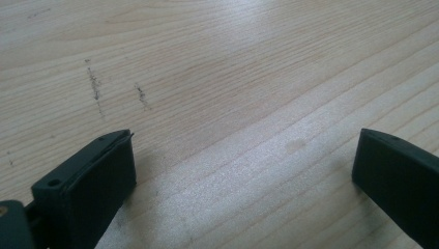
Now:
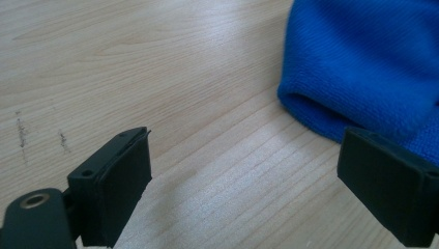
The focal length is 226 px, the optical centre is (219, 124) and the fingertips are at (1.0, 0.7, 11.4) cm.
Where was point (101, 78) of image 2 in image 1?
[177, 27]
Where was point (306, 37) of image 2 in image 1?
out of view
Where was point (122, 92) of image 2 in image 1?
[203, 45]
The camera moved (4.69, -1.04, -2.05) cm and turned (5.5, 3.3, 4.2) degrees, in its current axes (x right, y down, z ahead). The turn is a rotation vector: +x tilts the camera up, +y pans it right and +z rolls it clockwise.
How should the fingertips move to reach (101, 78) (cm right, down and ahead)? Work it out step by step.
Same point in image 1: (177, 27)
Lens distortion: small
Corrected for the turn = (177, 27) rotated by (-5.5, -3.3, -4.2) degrees = (159, 54)
Disparity in x = 159 − 101 = 58 px
Pixels from centre = 159 − 219 = -60 px
Depth = (focal length × move right − pixels from centre × move ahead) ÷ disparity = (226 × 4.69 − (-60) × (-2.05)) ÷ 58 = (1059.94 − 123) ÷ 58 = 936.94 ÷ 58 = 16.2 cm
Right of the camera = (x − centre x) × depth ÷ focal length = (101 − 219) × 16.2 ÷ 226 = -8.5 cm
Down from the camera = (y − centre y) × depth ÷ focal length = (78 − 124) × 16.2 ÷ 226 = -3.3 cm
Offset = (right, down, depth) − fingertips = (-8.5, -3.3, 16.2) − (1.0, 0.7, 11.4) = (-9.5, -4.0, 4.8) cm
Would closing now pinch that exact spot? no
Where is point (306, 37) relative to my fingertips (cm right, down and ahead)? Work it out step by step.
Same point in image 1: out of view, so can't triangulate
Depth by eye ≈ 14.5 cm
Right of the camera = (x − centre x) × depth ÷ focal length = (306 − 219) × 14.5 ÷ 226 = 5.6 cm
Down from the camera = (y − centre y) × depth ÷ focal length = (37 − 124) × 14.5 ÷ 226 = -5.6 cm
Offset = (right, down, depth) − fingertips = (5.6, -5.6, 14.5) − (1.0, 0.7, 11.4) = (4.6, -6.3, 3.1) cm
Would closing now pinch that exact spot? no
